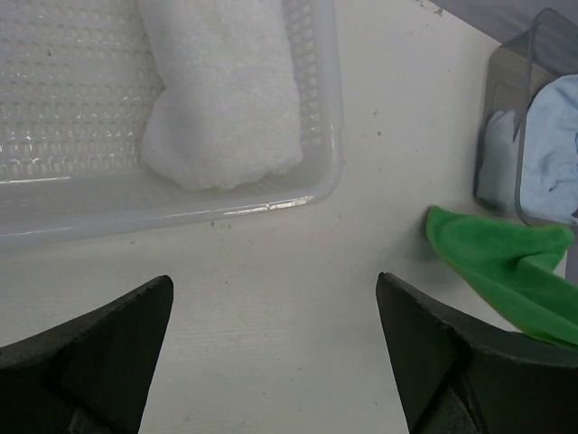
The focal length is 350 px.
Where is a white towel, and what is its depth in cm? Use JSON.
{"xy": [223, 127], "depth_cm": 25.9}
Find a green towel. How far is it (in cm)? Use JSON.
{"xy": [507, 261], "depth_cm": 47.3}
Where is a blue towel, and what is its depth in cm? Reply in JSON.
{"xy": [548, 190], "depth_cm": 61.4}
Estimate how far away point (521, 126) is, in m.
0.488
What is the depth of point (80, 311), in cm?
30.7
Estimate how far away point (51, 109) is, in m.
0.289
